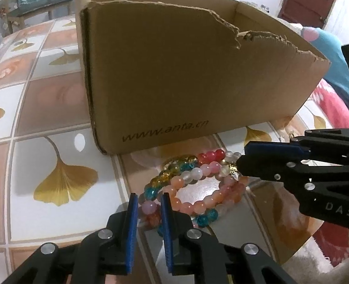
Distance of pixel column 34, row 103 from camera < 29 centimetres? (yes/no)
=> yes
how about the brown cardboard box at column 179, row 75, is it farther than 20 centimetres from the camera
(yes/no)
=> no
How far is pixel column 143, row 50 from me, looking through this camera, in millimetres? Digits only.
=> 79
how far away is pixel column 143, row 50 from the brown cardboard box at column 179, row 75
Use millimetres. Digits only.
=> 29
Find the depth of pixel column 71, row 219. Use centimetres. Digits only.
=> 10.3
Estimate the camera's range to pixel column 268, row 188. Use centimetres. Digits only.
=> 16.0
